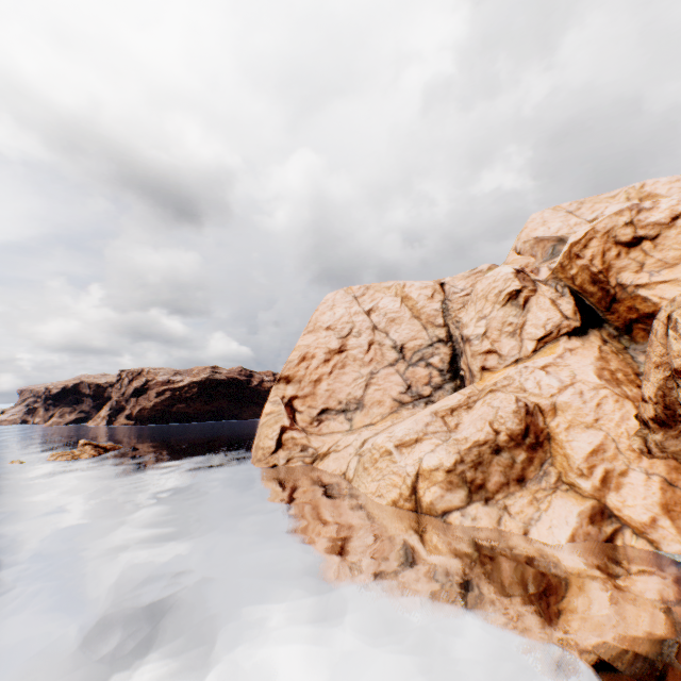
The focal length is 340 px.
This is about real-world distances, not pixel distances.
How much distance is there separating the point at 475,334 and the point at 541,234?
30005 millimetres

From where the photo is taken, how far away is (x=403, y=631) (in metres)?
13.0

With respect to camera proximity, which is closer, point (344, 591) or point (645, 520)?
point (344, 591)

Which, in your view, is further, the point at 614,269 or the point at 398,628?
the point at 614,269

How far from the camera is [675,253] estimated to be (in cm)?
2956

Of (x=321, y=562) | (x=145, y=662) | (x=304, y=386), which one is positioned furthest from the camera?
(x=304, y=386)

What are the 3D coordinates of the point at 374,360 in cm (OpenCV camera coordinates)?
(526, 309, 5347)

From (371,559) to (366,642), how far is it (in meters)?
5.98

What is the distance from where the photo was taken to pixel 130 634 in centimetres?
1324

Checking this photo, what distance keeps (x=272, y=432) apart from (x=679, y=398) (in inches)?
1503

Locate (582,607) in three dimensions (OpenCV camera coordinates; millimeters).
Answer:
(10014, 11027, 14086)

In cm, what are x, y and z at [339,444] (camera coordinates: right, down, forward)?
(-6, 1237, 4059)

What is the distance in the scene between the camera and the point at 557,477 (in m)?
22.8

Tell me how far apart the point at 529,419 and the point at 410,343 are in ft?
90.4

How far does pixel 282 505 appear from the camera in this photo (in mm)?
26922

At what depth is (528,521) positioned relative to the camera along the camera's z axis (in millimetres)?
21312

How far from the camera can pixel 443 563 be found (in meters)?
17.8

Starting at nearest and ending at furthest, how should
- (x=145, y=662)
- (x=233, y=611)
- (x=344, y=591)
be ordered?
(x=145, y=662)
(x=233, y=611)
(x=344, y=591)

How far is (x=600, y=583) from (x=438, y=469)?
10.8 m

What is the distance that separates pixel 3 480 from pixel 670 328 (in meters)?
61.4

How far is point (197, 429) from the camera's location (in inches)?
3083

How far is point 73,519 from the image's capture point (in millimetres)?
25250

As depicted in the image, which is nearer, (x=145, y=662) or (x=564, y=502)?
(x=145, y=662)
